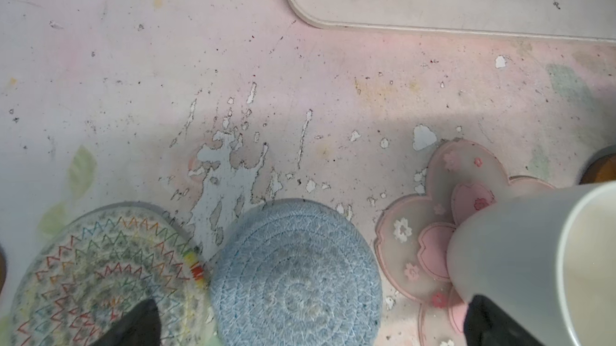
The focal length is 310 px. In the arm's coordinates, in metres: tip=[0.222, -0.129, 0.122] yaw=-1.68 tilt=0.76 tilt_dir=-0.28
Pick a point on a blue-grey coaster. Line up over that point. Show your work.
Blue-grey coaster: at (294, 289)
Where the gripper would land: (282, 265)
Offset right in the image ≈ 0.008 m
Offset up in the image ≈ -0.013 m
Image right, in the arm's axes = (cos(yaw), sin(yaw)) = (cos(-1.68), sin(-1.68)) = (-0.109, -0.994)
Image up, in the arm's axes = (-sin(yaw), cos(yaw)) = (0.994, -0.109)
Move = offset right × image right + offset up × image up = 0.008 × (-0.109, -0.994) + (-0.013) × (0.994, -0.109) = (-0.014, -0.007) m
Target = tip + move = (0.222, -0.129) + (-0.014, -0.007) = (0.208, -0.136) m
Length of the move = √((-0.014)² + (-0.007)²) = 0.016 m
Lined up already (within 0.02 m)? 0.016 < 0.02, so yes
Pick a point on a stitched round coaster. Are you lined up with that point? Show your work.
Stitched round coaster: at (104, 285)
Where the gripper would land: (282, 265)
Offset right in the image ≈ -0.104 m
Offset up in the image ≈ -0.007 m
Image right, in the arm's axes = (cos(yaw), sin(yaw)) = (cos(-1.68), sin(-1.68)) = (-0.109, -0.994)
Image up, in the arm's axes = (-sin(yaw), cos(yaw)) = (0.994, -0.109)
Move = offset right × image right + offset up × image up = -0.104 × (-0.109, -0.994) + (-0.007) × (0.994, -0.109) = (0.004, 0.104) m
Target = tip + move = (0.222, -0.129) + (0.004, 0.104) = (0.226, -0.025) m
Length of the move = √(0.004² + 0.104²) = 0.104 m
Lined up (within 0.02 m)? 0.104 ≥ 0.02, so no
